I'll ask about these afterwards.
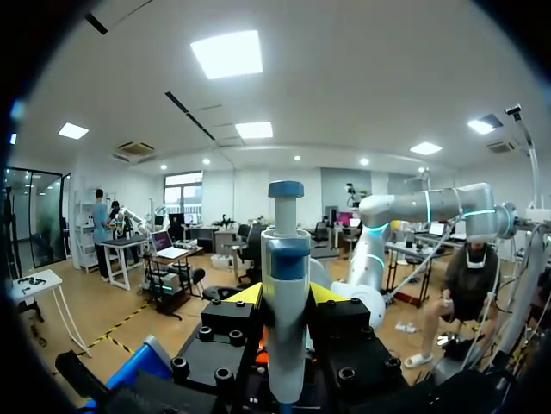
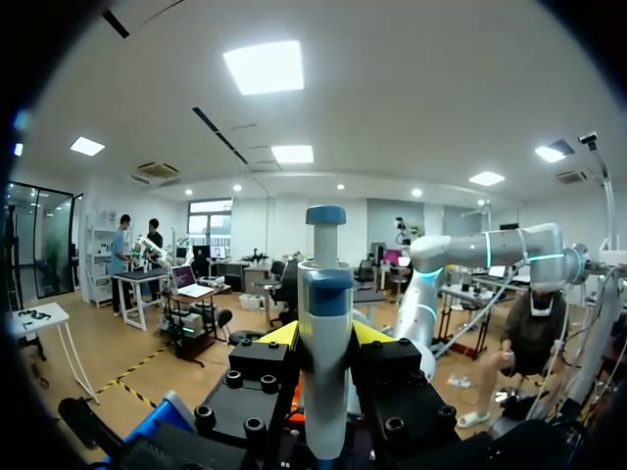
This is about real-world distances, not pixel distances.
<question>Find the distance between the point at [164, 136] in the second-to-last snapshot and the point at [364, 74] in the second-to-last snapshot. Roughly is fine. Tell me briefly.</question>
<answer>approx 3.3 meters</answer>
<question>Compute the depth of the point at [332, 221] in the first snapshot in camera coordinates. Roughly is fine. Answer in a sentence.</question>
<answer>The point at [332, 221] in the first snapshot sits about 5.2 meters away.</answer>
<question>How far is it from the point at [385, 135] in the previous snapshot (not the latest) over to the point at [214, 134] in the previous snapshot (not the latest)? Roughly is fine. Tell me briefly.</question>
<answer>About 3.2 meters.</answer>
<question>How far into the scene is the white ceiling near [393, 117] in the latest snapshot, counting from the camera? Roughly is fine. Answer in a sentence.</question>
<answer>Its depth is about 1.9 meters.</answer>
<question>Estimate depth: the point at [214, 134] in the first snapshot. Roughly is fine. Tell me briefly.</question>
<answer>Around 3.0 meters.</answer>
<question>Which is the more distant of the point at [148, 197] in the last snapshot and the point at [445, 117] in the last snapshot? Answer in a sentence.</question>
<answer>The point at [148, 197] in the last snapshot is the more distant one.</answer>
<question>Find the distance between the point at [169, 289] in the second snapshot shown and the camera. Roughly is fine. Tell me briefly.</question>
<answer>Estimated at 1.6 meters.</answer>
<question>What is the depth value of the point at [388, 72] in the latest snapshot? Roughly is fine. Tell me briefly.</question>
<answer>Approximately 1.2 meters.</answer>
